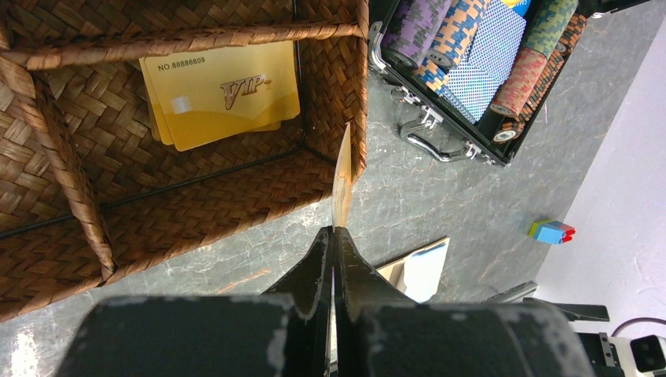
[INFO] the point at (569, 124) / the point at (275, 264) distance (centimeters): 59.2
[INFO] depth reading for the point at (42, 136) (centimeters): 12.0
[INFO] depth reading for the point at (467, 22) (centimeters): 27.8
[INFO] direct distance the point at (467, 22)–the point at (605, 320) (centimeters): 45.5
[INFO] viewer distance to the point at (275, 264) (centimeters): 31.8
